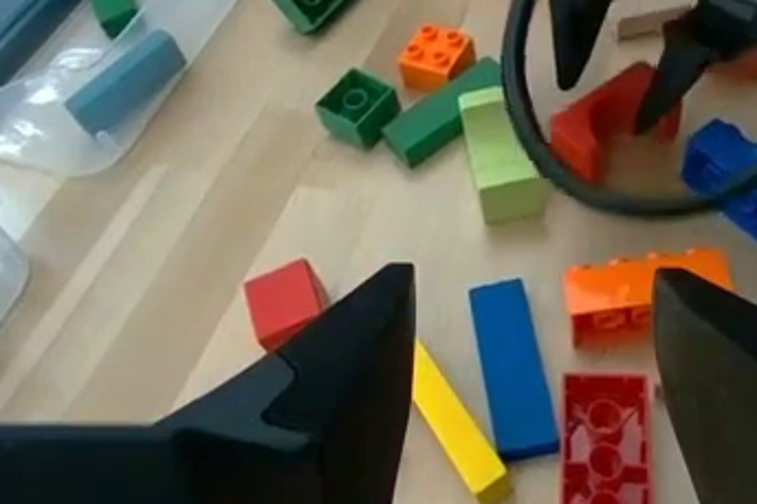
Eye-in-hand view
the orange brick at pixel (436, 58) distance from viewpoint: 394 millimetres
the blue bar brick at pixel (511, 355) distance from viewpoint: 292 millimetres
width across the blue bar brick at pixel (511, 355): 23 millimetres
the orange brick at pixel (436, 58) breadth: 43 millimetres
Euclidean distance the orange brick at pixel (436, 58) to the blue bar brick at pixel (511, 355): 175 millimetres
